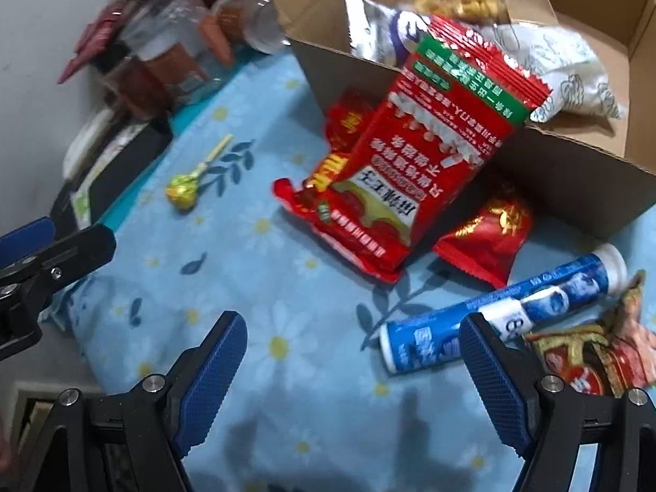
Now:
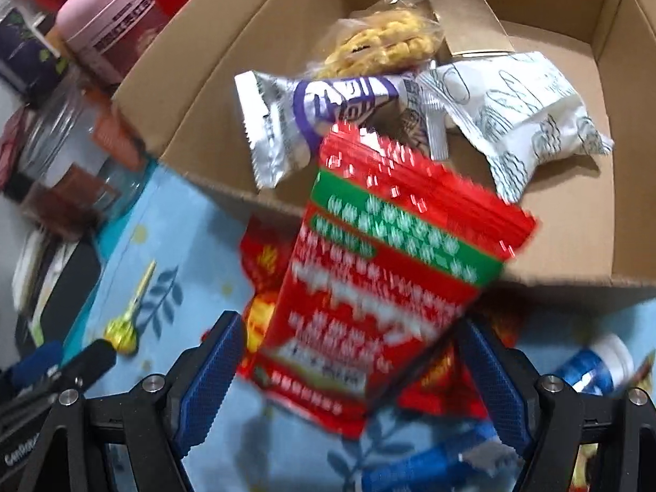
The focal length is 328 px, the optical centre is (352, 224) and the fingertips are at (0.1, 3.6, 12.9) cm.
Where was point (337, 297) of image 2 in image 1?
[417, 120]
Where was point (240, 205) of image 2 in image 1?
[345, 72]
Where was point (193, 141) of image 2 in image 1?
[311, 30]
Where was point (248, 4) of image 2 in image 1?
out of view
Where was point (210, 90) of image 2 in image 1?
[327, 1]
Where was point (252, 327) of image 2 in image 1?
[323, 174]
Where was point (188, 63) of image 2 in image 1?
out of view
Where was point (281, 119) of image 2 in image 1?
[378, 33]
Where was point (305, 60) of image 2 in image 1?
[396, 1]
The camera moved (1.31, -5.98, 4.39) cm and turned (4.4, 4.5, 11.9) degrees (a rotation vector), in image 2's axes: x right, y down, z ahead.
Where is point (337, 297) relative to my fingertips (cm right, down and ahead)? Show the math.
Same point in image 1: (417, 120)
Lens distortion: small
Without the rotation = (417, 120) rotated by (-4.4, -4.5, -11.9) degrees = (370, 140)
Disparity in y = 140 - 297 = -157 px
Pixels from centre = 140 - 224 = -84 px
Depth = (focal length * move down - pixels from centre * move ahead) / disparity = (328 * (-5.98) - (-84) * 4.39) / (-157) = (-1961.44 - (-368.76)) / (-157) = -1592.68 / (-157) = 10.1 cm
Right of the camera = (x - centre x) * depth / focal length = (337 - 352) * 10.1 / 328 = -0.5 cm
Down from the camera = (y - centre y) * depth / focal length = (297 - 224) * 10.1 / 328 = 2.2 cm
From the fingertips = (right, down, depth) - fingertips = (-0.5, 2.2, 10.1) - (0.1, 3.6, 12.9) = (-0.6, -1.4, -2.8) cm
If I closed now, would that point be between the fingertips? no
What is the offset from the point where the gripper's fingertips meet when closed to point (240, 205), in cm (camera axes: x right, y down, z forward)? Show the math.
Same point in image 1: (345, 72)
Lens distortion: too large to triangulate
Depth ~ 13.1 cm
Right of the camera ~ -4.7 cm
Down from the camera ~ -0.8 cm
From the fingertips = (right, down, depth) - fingertips = (-4.7, -0.8, 13.1) - (0.1, 3.6, 12.9) = (-4.8, -4.4, 0.2) cm
If I closed now, would that point be between the fingertips? no
